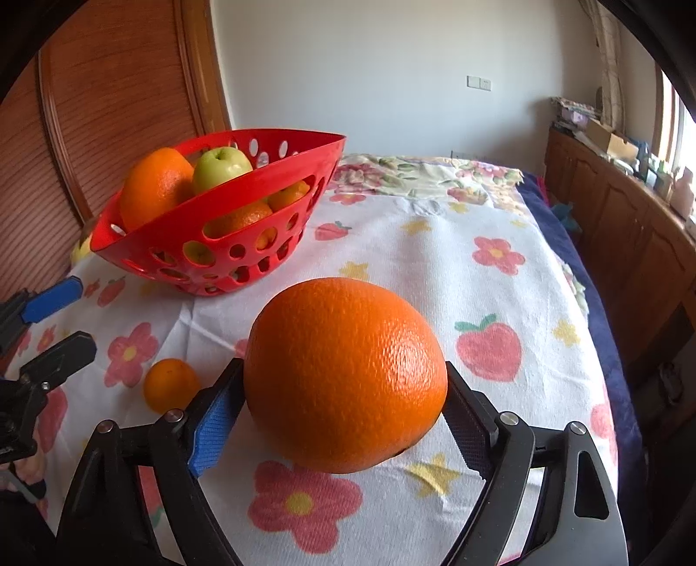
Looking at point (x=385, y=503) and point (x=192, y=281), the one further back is point (x=192, y=281).
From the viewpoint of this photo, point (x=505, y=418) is 68 mm away.
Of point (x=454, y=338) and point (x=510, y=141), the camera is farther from point (x=510, y=141).
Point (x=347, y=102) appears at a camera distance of 1590 mm.
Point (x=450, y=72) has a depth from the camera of 1238 mm.
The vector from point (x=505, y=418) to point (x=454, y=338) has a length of 93 mm.
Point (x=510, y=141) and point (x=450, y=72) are 657 mm apart.
